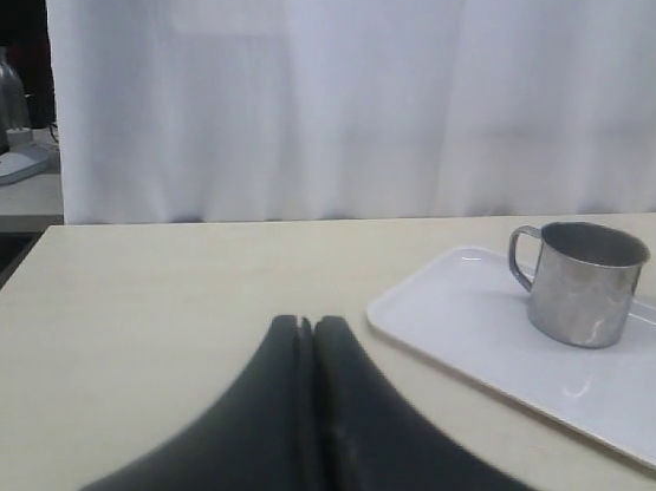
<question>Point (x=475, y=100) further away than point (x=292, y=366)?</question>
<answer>yes</answer>
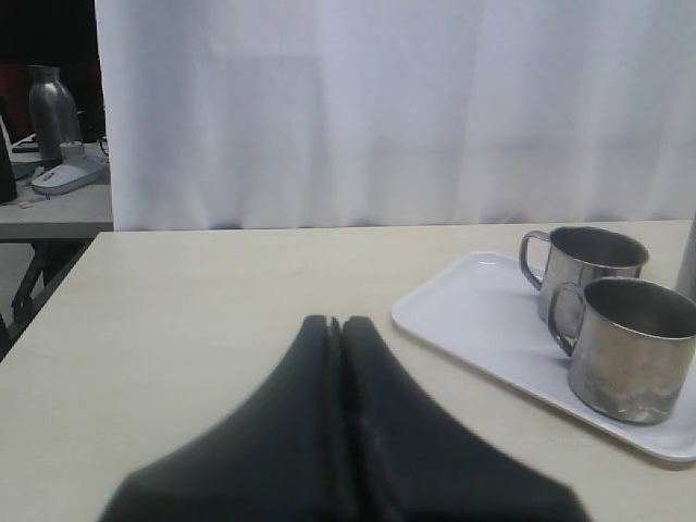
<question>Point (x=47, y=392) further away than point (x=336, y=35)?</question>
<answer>no</answer>
